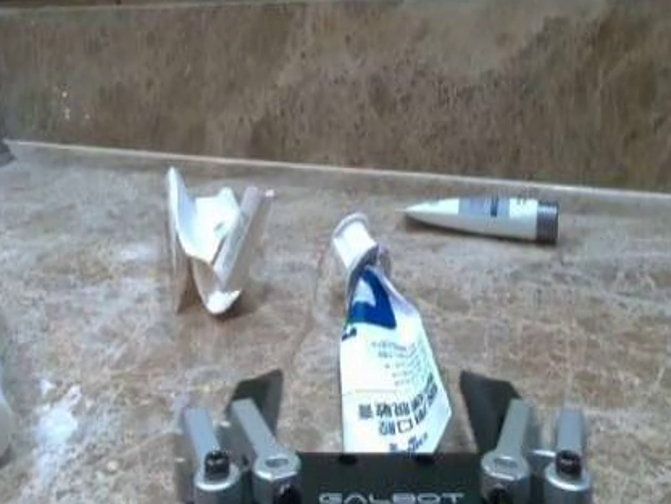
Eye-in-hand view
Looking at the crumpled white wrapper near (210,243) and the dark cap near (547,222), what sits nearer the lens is the crumpled white wrapper.
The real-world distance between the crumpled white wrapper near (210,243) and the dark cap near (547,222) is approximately 22.7 centimeters.
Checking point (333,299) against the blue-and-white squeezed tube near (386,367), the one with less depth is the blue-and-white squeezed tube near (386,367).
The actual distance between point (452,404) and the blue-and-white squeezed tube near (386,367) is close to 3.3 centimeters.
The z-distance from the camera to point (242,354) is 28.3 centimeters.
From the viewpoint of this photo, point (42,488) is 21.7 centimeters away.
